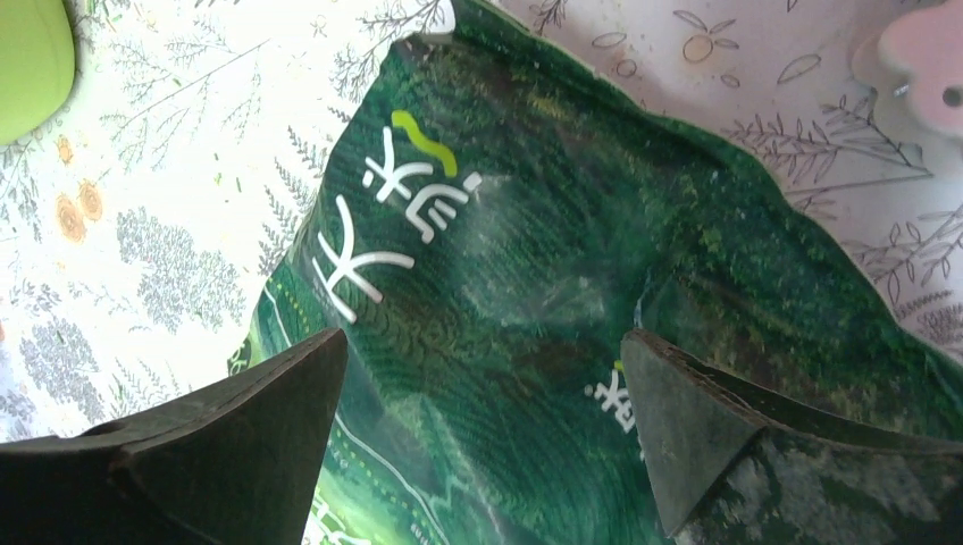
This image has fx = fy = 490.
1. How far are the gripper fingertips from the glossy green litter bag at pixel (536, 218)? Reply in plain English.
My estimate: 4 centimetres.
